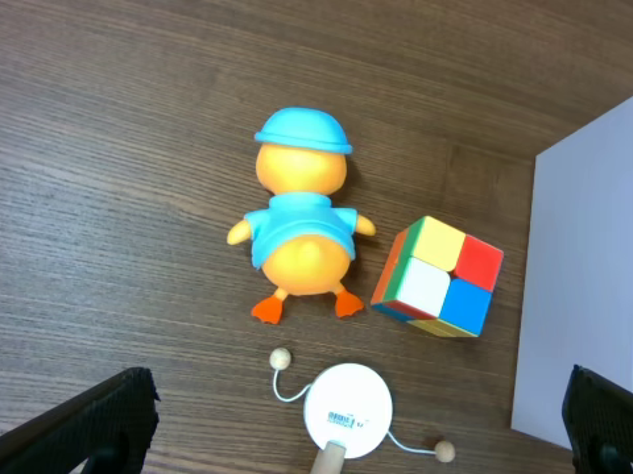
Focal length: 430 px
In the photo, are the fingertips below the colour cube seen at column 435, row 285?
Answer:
Yes.
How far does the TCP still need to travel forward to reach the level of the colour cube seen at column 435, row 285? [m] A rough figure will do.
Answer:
0.12 metres ahead.
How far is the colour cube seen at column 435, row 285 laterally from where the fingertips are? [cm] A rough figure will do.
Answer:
I'd say 4 centimetres to the right.
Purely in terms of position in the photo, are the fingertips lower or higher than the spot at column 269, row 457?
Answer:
The fingertips are higher in the photo.
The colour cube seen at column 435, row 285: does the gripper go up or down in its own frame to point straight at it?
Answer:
You'd move down.
